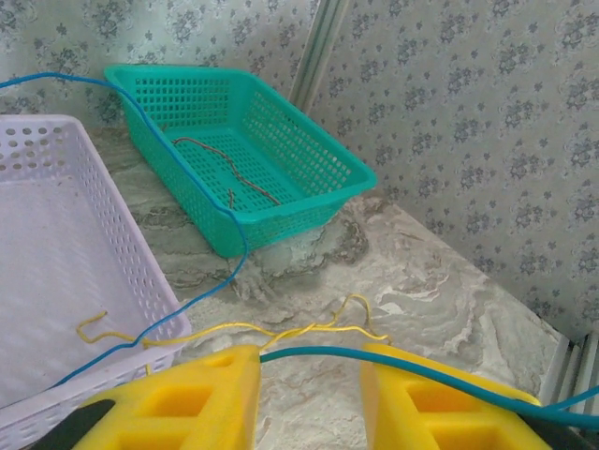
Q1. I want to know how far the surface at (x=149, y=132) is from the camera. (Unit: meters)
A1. ~0.458 m

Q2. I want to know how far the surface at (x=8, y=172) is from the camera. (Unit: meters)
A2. ~0.427 m

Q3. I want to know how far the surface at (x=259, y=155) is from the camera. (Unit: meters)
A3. ~0.661 m

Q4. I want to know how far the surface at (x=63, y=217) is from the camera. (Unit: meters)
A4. ~0.422 m

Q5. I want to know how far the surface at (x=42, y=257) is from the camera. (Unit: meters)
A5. ~0.376 m

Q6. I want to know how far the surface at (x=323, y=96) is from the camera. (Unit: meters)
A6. ~0.837 m

